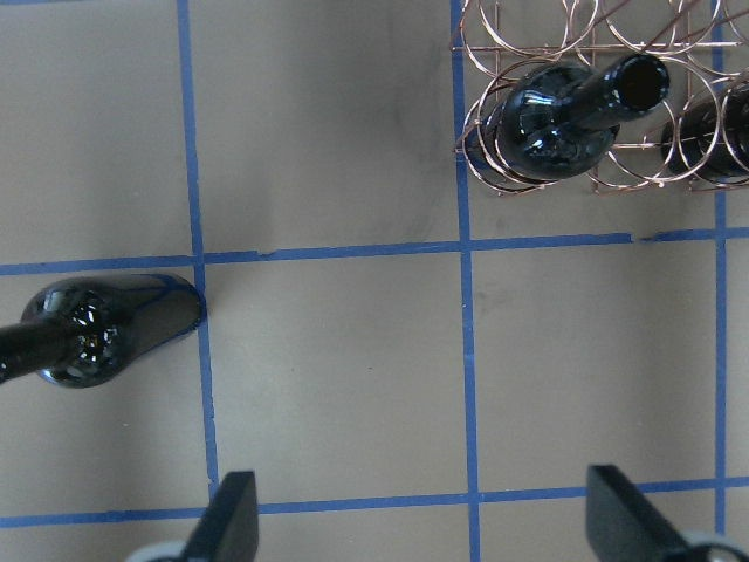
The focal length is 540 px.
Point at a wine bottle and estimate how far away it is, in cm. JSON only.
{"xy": [84, 327], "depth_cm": 32.7}
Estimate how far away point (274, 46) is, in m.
0.481
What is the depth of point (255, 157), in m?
0.488
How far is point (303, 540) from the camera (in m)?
0.518
